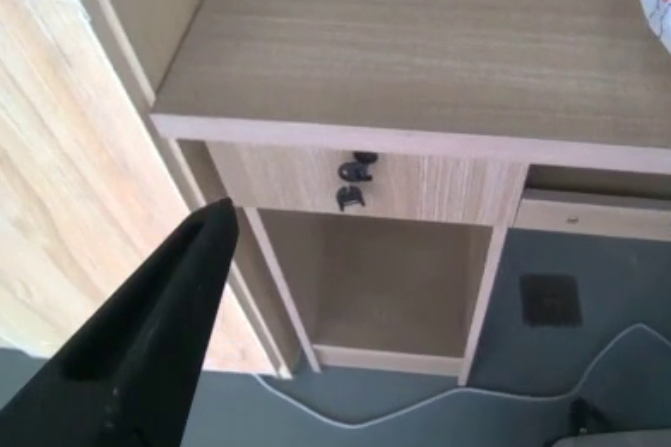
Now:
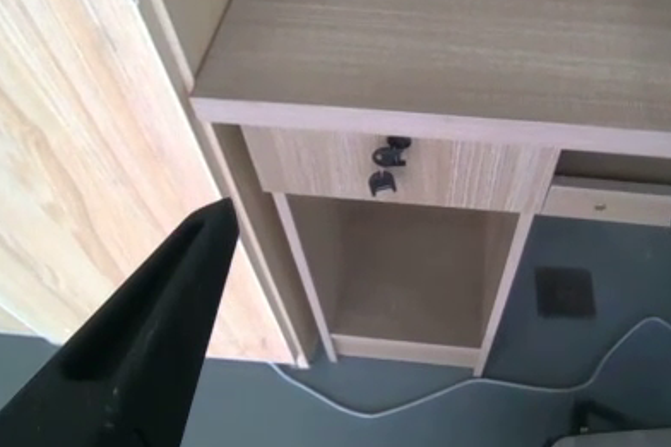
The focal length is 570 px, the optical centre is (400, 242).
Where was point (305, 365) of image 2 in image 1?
[288, 376]
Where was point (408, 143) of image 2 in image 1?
[374, 158]
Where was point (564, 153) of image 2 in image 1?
[532, 167]
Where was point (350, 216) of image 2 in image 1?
[328, 229]
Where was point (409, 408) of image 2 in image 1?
[393, 418]
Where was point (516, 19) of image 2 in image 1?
[484, 31]
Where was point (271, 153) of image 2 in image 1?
[238, 168]
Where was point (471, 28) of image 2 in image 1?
[438, 40]
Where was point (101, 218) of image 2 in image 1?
[70, 233]
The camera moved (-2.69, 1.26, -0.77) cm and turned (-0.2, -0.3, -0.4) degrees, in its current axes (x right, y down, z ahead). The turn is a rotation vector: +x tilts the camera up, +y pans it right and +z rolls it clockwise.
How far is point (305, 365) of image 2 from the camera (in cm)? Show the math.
Same point in image 1: (288, 376)
Lens distortion: small
Corrected for the turn = (288, 376) rotated by (0.2, 0.3, 0.4) degrees = (290, 373)
Parallax in x = 290 − 305 = -15 px
Pixels from centre = 290 − 400 = -110 px
Depth = (focal length × move right − pixels from centre × move ahead) ÷ parallax = (570 × (-2.69) − (-110) × (-0.77)) ÷ (-15) = (-1533.3 − 84.7) ÷ (-15) = -1618 ÷ (-15) = 107.9 cm
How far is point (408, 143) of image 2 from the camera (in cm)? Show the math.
Same point in image 1: (374, 158)
Lens distortion: small
Corrected for the turn = (374, 158) rotated by (0.2, 0.3, 0.4) degrees = (378, 156)
Parallax in x = 378 − 408 = -30 px
Pixels from centre = 378 − 400 = -22 px
Depth = (focal length × move right − pixels from centre × move ahead) ÷ parallax = (570 × (-2.69) − (-22) × (-0.77)) ÷ (-30) = (-1533.3 − 16.94) ÷ (-30) = -1550.24 ÷ (-30) = 51.7 cm
